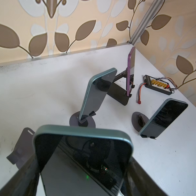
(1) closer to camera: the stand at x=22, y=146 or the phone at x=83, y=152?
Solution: The phone.
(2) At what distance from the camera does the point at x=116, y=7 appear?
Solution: 52.2 centimeters.
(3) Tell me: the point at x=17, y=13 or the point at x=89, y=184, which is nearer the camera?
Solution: The point at x=89, y=184.
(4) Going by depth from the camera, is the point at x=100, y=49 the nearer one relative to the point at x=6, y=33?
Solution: No.
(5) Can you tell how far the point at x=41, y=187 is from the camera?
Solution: 23.3 centimeters.
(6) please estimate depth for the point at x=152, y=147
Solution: 40.7 centimeters.
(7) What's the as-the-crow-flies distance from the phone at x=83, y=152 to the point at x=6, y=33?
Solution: 43.3 centimeters.
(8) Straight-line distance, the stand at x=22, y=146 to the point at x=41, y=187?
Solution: 11.3 centimeters.
